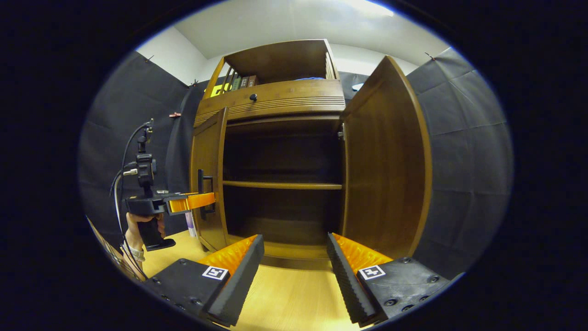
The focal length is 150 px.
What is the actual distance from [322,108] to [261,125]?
214 mm

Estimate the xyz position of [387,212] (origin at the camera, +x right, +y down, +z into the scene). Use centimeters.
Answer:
(13.1, 6.9, 17.1)

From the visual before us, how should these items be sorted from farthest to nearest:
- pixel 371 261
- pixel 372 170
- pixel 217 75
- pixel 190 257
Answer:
pixel 217 75 → pixel 190 257 → pixel 372 170 → pixel 371 261

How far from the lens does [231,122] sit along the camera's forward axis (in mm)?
458

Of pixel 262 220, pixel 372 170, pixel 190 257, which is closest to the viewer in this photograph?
pixel 372 170

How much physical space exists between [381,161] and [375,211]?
9.2 cm

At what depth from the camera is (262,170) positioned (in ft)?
2.48

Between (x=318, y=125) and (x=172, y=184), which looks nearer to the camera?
(x=318, y=125)

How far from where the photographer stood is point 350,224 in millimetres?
326

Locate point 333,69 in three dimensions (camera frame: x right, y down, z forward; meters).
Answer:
(0.146, -0.428, 0.424)

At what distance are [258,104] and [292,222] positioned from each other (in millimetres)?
681

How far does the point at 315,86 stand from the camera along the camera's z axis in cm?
40.5

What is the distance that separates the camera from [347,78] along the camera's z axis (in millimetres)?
995

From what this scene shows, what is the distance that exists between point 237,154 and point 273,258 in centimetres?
63.6

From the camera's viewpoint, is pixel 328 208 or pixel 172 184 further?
pixel 172 184

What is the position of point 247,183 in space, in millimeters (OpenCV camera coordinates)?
(-146, 51, 437)

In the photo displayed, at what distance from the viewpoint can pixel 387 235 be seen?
0.16 metres

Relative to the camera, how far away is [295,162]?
741 mm

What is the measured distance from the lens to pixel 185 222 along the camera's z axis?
852 mm

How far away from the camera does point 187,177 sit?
3.113 ft

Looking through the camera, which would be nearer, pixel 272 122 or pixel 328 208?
pixel 272 122

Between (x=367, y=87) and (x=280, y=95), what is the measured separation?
11.99 inches

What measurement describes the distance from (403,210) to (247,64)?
3.394ft
